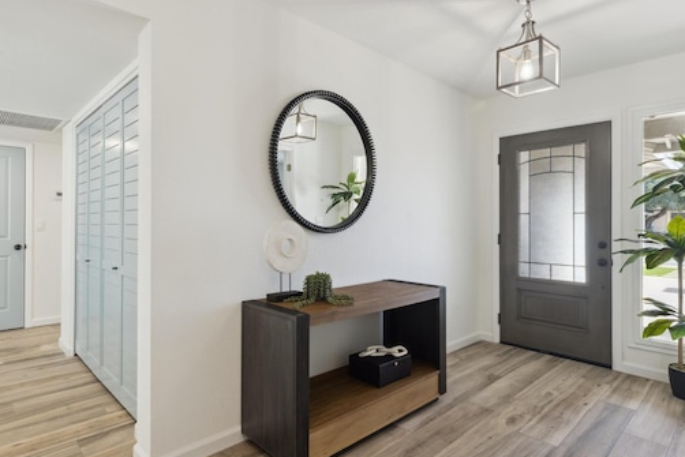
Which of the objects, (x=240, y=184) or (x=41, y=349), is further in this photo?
(x=41, y=349)

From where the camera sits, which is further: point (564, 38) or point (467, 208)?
point (467, 208)

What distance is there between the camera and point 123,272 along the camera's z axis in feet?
8.23

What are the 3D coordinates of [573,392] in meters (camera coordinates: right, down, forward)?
(1.65, 1.17, 2.96)

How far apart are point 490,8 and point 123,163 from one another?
8.04 ft

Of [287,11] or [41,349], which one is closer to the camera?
[287,11]

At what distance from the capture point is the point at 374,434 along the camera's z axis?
7.55 ft

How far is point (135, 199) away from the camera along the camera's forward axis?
2.32m

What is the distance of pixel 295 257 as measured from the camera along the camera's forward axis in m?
2.28

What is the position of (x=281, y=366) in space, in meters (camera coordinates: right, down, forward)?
(-0.30, 0.66, 1.92)

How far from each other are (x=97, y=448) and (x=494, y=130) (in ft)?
13.4

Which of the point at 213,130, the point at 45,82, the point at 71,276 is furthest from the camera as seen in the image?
the point at 71,276

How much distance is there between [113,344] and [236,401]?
1131mm

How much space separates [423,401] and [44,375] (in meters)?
2.98

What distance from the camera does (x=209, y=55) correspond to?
2062mm

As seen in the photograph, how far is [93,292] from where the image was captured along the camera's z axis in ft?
10.1

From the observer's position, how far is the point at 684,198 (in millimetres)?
3108

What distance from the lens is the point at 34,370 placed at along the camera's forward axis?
128 inches

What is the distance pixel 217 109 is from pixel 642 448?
2.92 m

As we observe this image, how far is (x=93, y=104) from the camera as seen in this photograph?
3.02 m

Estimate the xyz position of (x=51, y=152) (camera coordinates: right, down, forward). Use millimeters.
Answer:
(-3579, -939, 4733)

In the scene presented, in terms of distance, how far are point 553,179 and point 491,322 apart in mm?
1497

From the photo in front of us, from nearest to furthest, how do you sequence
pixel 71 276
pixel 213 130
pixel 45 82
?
1. pixel 213 130
2. pixel 45 82
3. pixel 71 276
